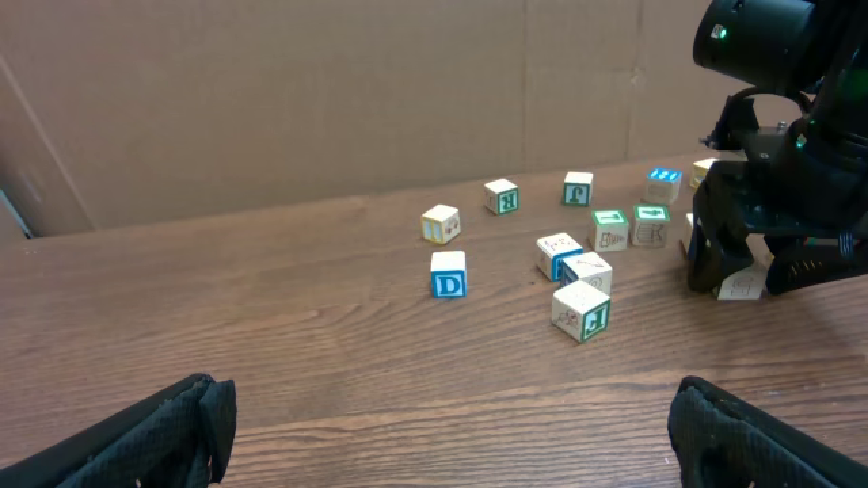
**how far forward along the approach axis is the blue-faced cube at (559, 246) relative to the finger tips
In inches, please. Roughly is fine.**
Approximately 11 inches

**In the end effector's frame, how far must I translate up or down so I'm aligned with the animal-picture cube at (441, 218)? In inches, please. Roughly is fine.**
Down by 4 inches

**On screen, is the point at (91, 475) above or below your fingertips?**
Below

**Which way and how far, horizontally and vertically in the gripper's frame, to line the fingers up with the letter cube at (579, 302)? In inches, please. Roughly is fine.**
Right by 4 inches, down by 4 inches

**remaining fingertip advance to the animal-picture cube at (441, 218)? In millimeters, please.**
Approximately 356 millimeters

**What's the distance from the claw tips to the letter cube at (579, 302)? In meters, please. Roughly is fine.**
Approximately 0.25 meters

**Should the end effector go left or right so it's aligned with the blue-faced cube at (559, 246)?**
Right

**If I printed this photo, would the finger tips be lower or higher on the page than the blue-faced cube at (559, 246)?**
Lower

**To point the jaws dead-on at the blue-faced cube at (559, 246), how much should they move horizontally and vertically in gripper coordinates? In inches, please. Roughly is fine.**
Right by 4 inches, down by 4 inches

